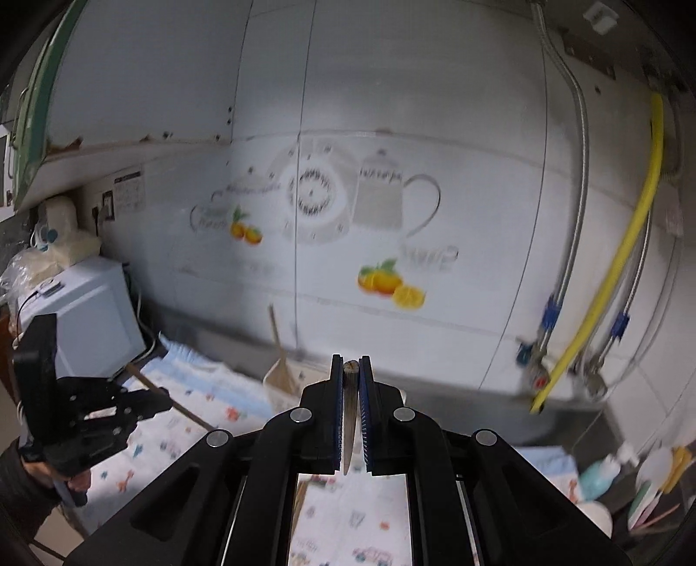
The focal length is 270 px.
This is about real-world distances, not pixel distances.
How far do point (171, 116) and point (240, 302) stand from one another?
1.129 feet

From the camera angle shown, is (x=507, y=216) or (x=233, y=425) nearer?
(x=507, y=216)

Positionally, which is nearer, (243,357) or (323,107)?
(323,107)

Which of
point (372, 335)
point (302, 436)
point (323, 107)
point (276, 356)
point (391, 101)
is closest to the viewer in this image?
point (302, 436)

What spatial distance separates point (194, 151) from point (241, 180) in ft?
0.426

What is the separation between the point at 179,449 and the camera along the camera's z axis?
347 millimetres

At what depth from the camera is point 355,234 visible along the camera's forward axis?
14.15 inches

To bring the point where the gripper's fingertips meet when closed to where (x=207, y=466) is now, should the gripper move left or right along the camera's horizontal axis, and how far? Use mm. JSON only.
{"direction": "left", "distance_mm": 38}

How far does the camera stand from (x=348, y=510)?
0.989ft

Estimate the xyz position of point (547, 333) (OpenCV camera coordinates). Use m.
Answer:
(0.276, 0.052, 0.292)

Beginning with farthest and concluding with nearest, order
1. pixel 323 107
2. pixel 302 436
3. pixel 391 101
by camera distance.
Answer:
pixel 323 107 > pixel 391 101 > pixel 302 436

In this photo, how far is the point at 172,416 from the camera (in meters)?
0.407

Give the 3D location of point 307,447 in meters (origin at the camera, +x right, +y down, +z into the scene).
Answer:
(-0.011, 0.043, 0.068)

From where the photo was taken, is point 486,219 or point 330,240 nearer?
point 486,219

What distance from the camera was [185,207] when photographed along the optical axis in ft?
1.390

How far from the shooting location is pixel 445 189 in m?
0.300

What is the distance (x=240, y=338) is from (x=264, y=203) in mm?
263

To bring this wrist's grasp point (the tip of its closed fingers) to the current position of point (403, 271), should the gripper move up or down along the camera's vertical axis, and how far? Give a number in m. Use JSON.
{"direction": "up", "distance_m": 0.071}

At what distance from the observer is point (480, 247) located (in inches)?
12.41

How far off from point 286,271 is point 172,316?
1.158ft

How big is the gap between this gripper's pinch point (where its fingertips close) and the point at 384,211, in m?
0.257

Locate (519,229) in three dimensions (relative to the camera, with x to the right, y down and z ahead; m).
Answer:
(0.223, -0.086, 0.288)

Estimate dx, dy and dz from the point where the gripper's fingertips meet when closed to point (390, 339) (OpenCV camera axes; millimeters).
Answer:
(67, 31, 281)

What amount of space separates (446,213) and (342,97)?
20.7 centimetres

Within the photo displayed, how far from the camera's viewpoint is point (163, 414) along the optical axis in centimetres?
40.4

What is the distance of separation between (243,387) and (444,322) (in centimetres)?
39.5

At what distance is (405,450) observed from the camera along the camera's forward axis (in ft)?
0.223
